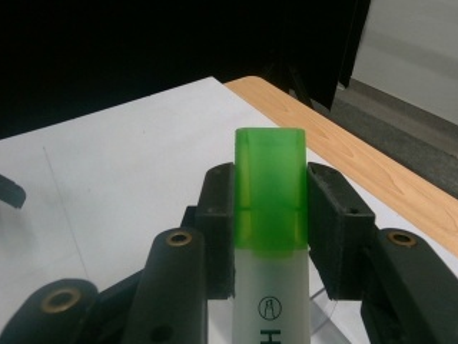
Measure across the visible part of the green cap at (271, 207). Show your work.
True span ≈ 3.4 cm
Endpoints: (271, 128), (271, 250)
Span in pixels = 250 - 128 = 122 px
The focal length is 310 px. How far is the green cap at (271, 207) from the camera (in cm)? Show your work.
Depth = focal length · true span / span in pixels = 310 · 3.4 / 122 = 8.6 cm
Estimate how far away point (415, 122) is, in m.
1.576
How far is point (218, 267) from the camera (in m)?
0.073
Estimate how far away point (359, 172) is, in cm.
41.3
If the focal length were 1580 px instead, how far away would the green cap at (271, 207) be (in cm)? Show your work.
Depth = focal length · true span / span in pixels = 1580 · 3.4 / 122 = 44.0 cm
